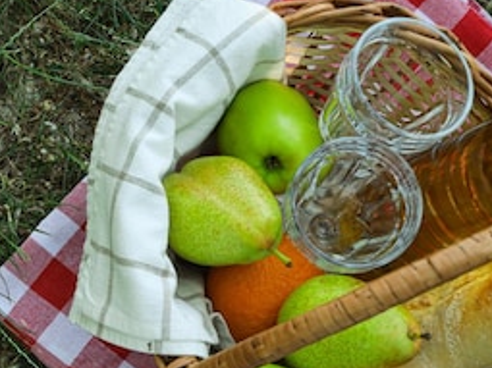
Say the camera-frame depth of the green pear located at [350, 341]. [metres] About 0.849 m
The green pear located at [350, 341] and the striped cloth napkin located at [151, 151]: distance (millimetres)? About 162 mm
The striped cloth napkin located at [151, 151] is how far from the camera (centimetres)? About 84.8 cm
